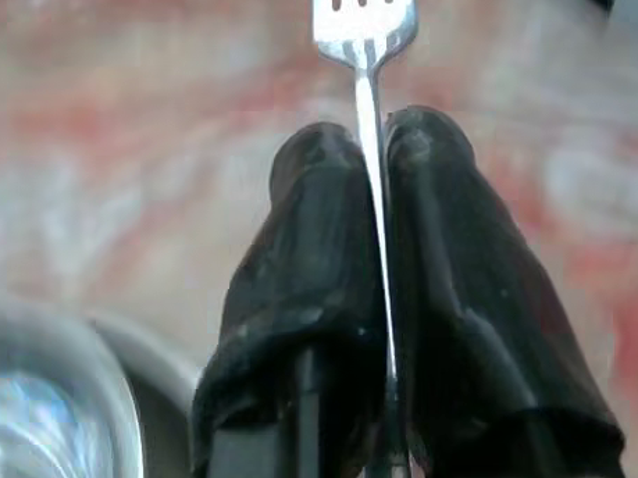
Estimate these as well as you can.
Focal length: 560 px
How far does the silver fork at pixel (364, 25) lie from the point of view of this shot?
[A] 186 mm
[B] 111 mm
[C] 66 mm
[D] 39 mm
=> B
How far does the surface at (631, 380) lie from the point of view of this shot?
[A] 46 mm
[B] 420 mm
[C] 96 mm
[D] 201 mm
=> D
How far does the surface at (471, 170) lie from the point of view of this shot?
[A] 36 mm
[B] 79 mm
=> B
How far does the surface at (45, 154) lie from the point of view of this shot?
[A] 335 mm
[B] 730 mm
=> A
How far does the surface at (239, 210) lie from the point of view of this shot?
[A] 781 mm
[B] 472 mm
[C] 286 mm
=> C
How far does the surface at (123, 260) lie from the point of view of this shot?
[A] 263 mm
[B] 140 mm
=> A
